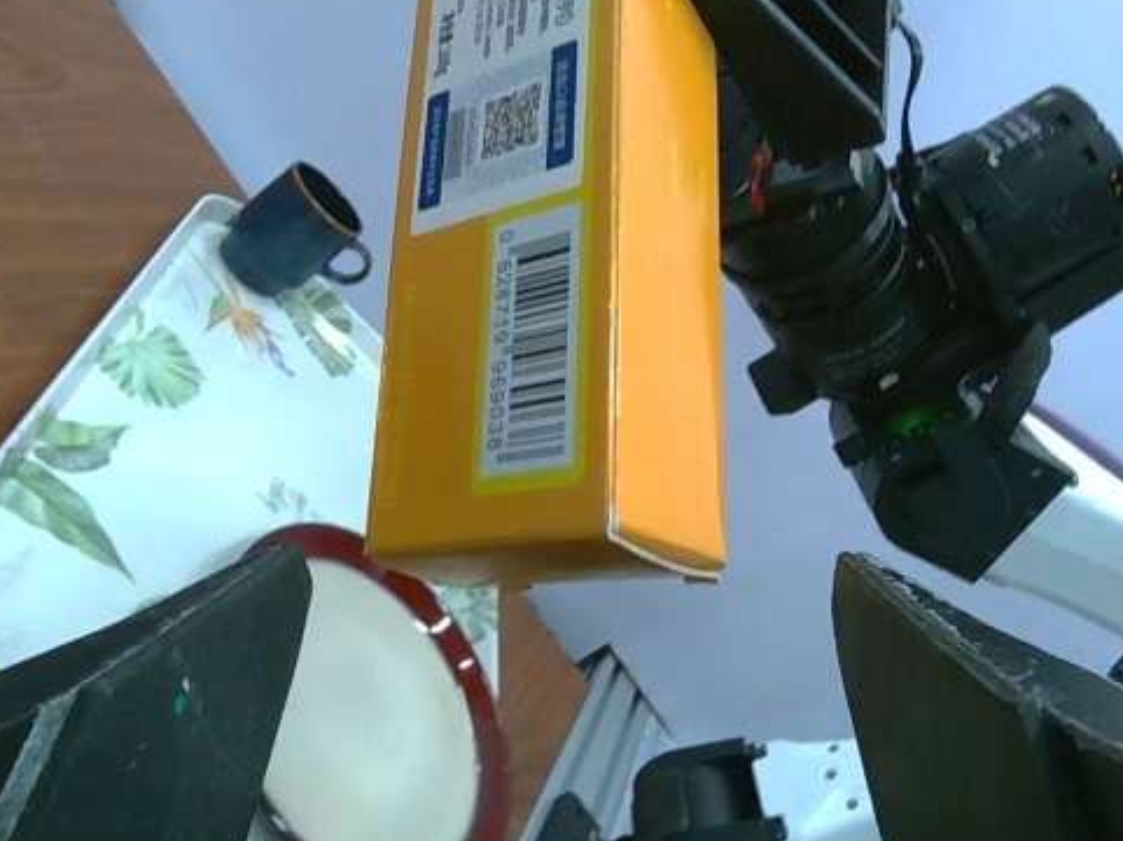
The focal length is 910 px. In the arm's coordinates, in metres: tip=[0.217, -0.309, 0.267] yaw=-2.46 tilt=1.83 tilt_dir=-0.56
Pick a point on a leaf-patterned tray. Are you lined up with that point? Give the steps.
Leaf-patterned tray: at (206, 421)
Spot straight below the gripper: (567, 578)
Gap right in the picture ≈ -0.040 m
Gap up in the picture ≈ 0.335 m
Picture right, in the arm's axes = (cos(yaw), sin(yaw)) = (cos(-2.46), sin(-2.46)) = (-0.777, -0.630)
Picture up, in the arm's axes = (-sin(yaw), cos(yaw)) = (0.630, -0.777)
Move = gap right · picture right + gap up · picture up = -0.040 · (-0.777, -0.630) + 0.335 · (0.630, -0.777) = (0.242, -0.235) m
Target = tip + move = (0.217, -0.309) + (0.242, -0.235) = (0.459, -0.544) m
Length of the move = √(0.242² + (-0.235)²) = 0.337 m
Lined up (within 0.02 m)? 0.337 ≥ 0.02, so no
